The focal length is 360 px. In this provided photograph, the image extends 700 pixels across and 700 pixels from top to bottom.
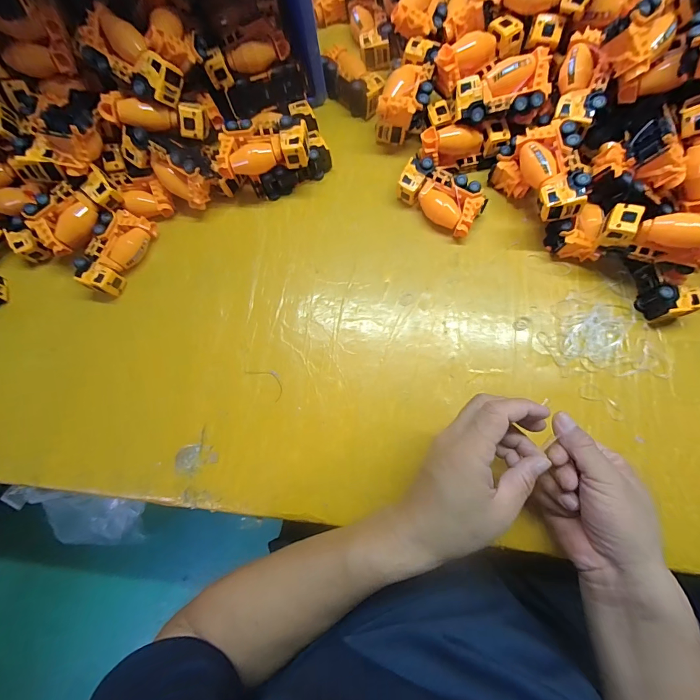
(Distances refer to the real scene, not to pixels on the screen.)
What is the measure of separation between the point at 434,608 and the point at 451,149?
1.546 feet

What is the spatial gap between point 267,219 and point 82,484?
375 mm

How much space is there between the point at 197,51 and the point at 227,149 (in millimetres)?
112

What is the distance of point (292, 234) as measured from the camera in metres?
0.45

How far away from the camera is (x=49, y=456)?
1.327 feet

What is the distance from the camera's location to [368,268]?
437 mm

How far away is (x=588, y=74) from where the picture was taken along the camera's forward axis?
38.8 centimetres

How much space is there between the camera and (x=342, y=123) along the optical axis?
1.613 ft

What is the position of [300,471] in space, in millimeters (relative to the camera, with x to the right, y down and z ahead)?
(-52, 129, 381)

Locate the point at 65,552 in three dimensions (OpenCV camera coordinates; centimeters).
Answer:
(-95.8, 68.3, 120.9)

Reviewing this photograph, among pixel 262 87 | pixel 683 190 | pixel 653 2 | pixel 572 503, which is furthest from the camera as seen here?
pixel 262 87

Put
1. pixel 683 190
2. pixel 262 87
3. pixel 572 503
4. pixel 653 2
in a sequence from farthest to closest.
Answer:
pixel 262 87
pixel 683 190
pixel 653 2
pixel 572 503

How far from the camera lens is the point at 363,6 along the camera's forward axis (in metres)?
0.50

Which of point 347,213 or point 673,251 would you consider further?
point 347,213

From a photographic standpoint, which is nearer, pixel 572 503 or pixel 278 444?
pixel 572 503

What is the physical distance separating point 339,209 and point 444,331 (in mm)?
205

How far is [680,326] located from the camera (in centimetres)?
39.4

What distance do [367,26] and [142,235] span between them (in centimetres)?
41.2

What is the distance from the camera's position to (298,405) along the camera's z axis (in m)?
0.40

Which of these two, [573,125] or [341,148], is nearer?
[573,125]

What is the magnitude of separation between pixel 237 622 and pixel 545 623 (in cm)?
32.6

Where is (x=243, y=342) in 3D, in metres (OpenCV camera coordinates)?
(-0.126, -0.008, 0.423)

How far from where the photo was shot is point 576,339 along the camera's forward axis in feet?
1.30
